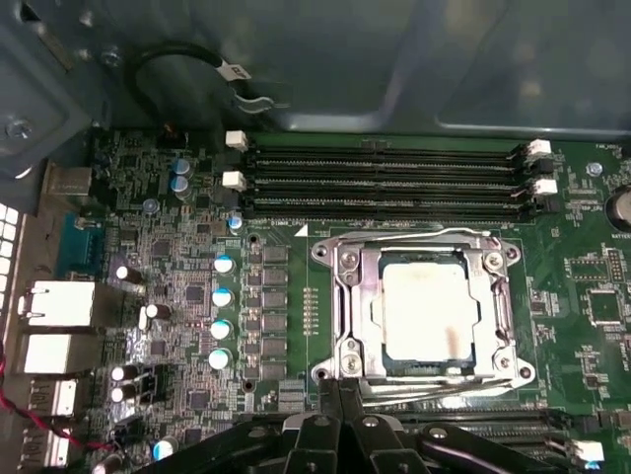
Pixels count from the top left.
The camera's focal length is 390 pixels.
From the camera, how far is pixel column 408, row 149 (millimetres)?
It's roughly 202 millimetres from the lens.
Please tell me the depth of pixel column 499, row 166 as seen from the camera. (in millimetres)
203 millimetres from the camera.
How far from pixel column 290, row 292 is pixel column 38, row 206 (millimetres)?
That's roughly 111 millimetres.
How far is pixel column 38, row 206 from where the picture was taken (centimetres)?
Pixel column 38, row 206 sits about 15.6 centimetres away.
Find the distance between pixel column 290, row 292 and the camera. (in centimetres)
Approximately 18.4 centimetres.
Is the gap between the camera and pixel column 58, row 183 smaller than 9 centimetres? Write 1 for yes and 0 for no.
0
